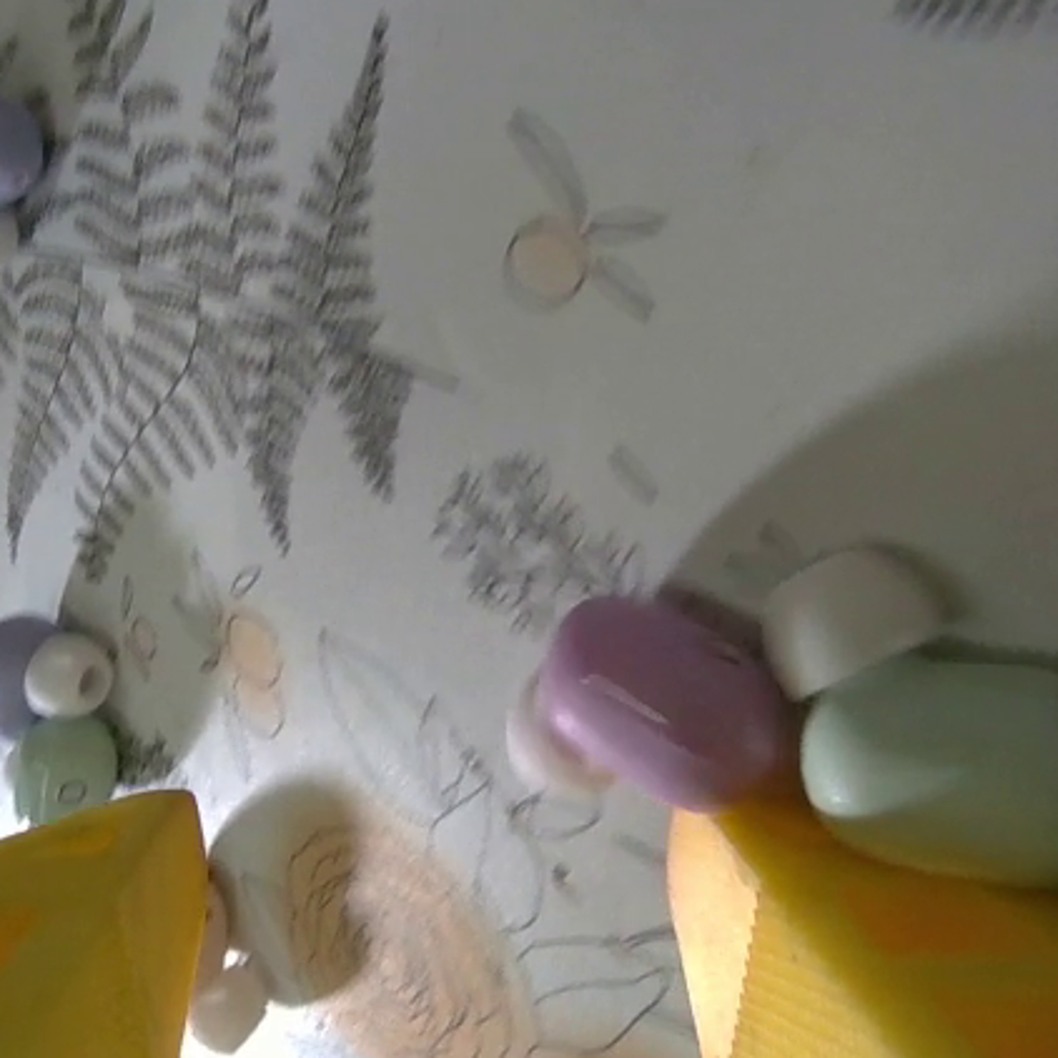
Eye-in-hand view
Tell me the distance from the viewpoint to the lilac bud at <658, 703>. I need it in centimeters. About 8.5 centimeters
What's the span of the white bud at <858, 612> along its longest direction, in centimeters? About 1.4 centimeters
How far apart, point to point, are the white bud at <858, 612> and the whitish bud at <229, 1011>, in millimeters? About 108 millimeters
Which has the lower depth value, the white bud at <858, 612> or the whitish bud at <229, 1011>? The white bud
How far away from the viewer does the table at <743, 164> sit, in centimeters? About 8.0 centimeters
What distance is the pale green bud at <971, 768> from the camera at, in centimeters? About 6.9 centimeters
